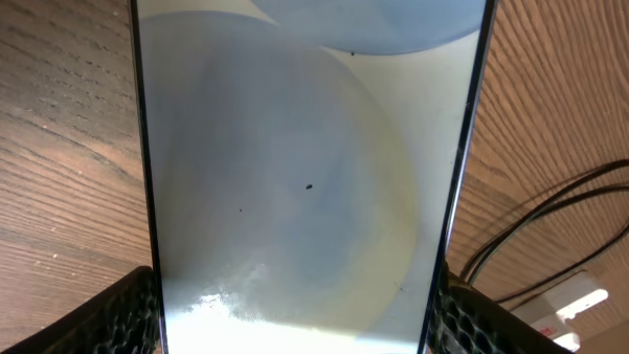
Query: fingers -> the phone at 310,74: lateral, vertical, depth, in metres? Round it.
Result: Right by 0.00 metres, up by 0.06 metres and forward by 0.00 metres.
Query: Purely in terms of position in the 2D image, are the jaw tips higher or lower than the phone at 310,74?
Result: Lower.
